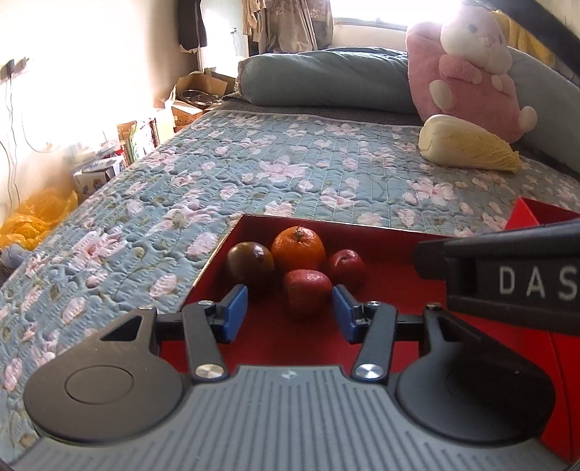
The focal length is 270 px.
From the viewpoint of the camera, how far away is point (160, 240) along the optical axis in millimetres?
239

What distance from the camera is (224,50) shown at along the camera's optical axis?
6.025 ft

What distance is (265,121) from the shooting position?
533 mm

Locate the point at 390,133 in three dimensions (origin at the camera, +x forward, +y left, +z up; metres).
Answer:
(0.477, -0.192, 0.182)

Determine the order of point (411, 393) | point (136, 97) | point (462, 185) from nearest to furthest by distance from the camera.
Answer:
1. point (411, 393)
2. point (462, 185)
3. point (136, 97)

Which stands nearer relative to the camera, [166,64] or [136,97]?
[136,97]

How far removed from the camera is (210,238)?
9.63 inches

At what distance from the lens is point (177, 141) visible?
1.477 feet

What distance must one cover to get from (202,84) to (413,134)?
182.6 centimetres

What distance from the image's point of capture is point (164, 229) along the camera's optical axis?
25.3cm

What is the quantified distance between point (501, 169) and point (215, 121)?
22.33 inches

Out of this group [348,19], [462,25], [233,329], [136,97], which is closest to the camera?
[233,329]

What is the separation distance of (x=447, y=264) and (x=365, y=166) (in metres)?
0.319

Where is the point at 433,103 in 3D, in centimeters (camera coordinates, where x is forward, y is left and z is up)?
(45.9, -29.2, 25.6)

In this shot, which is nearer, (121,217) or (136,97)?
(121,217)

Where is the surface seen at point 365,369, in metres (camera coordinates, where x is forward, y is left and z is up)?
(0.061, -0.019, -0.036)

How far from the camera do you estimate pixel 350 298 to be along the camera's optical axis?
0.122 m

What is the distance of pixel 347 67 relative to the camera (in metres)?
0.580

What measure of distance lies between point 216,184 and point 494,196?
1.239 ft

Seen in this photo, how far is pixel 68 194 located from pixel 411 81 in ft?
3.938

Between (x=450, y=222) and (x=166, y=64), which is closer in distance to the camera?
(x=450, y=222)

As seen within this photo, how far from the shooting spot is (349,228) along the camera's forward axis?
0.683 ft

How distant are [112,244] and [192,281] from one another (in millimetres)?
112
